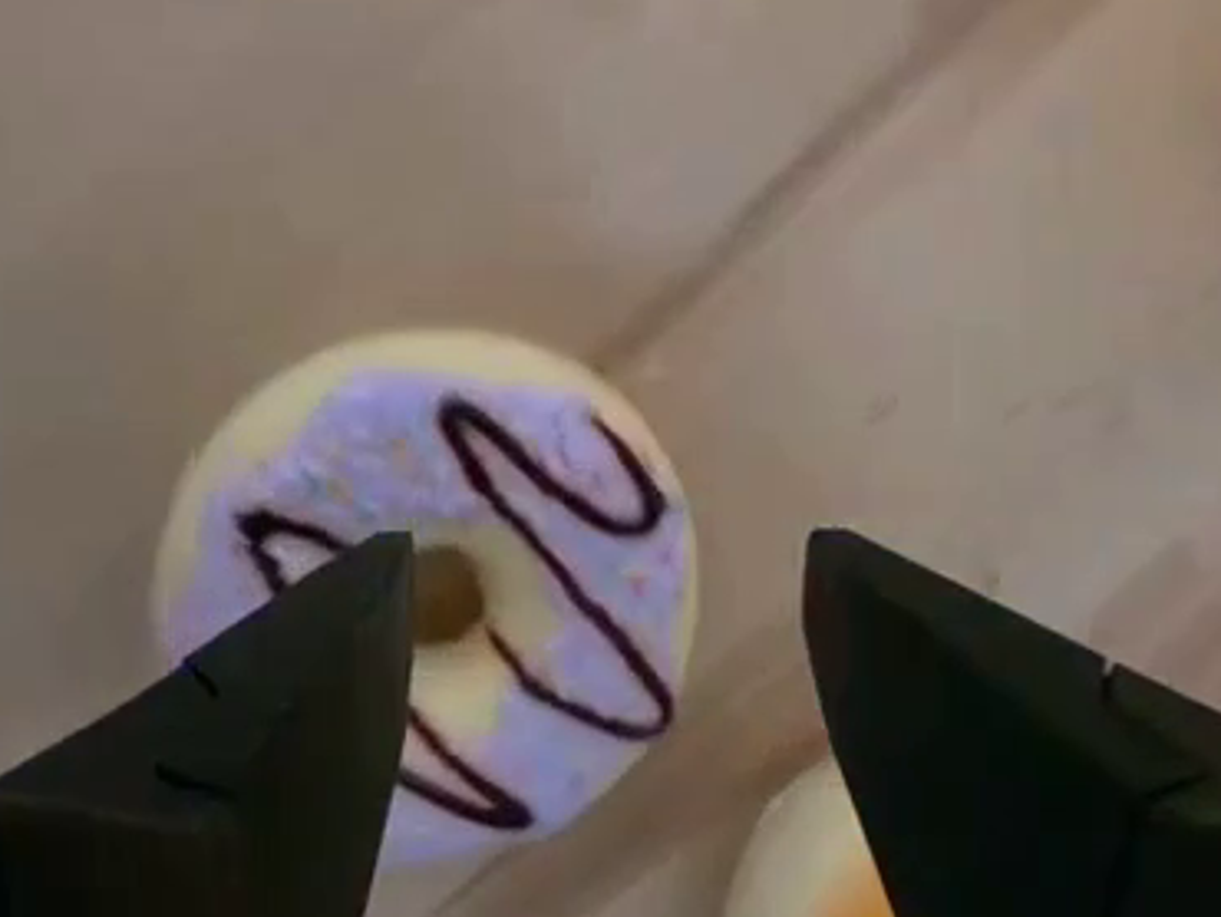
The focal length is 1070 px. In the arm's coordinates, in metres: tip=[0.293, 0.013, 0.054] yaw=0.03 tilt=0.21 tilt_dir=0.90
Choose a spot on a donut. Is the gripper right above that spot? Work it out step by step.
Donut: at (450, 437)
Going straight down, the gripper lands at: (556, 469)
Error right in the image ≈ -0.015 m
Error up in the image ≈ 0.005 m
Image right, in the arm's axes = (cos(yaw), sin(yaw)) = (cos(0.03), sin(0.03)) = (1.000, 0.030)
Image up, in the arm's axes = (-sin(yaw), cos(yaw)) = (-0.030, 1.000)
Move = error right × image right + error up × image up = -0.015 × (1.000, 0.030) + 0.005 × (-0.030, 1.000) = (-0.015, 0.005) m
Target = tip + move = (0.293, 0.013) + (-0.015, 0.005) = (0.278, 0.018) m
Distance to move = √((-0.015)² + 0.005²) = 0.016 m
Lined up (within 0.02 m)? 0.016 < 0.02, so yes
